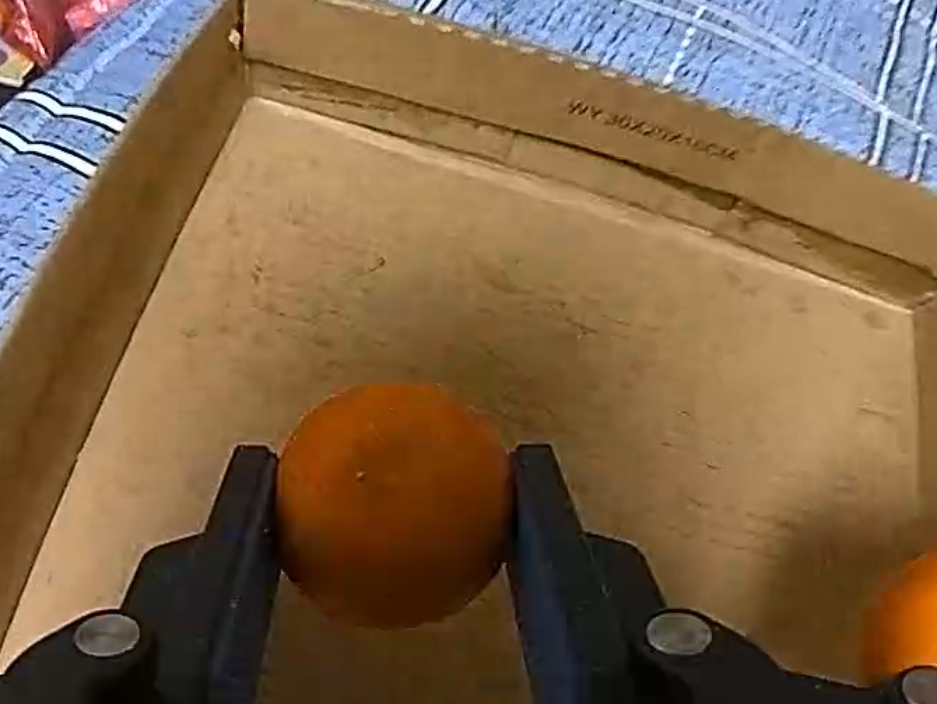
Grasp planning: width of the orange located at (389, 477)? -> Something like 3.0 centimeters.
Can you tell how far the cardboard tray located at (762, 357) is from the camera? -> I'd say 19.4 centimeters.
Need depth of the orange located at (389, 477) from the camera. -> 10.3 centimeters or so.
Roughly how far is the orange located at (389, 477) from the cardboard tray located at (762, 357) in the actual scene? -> Around 12.7 centimeters, point to point.
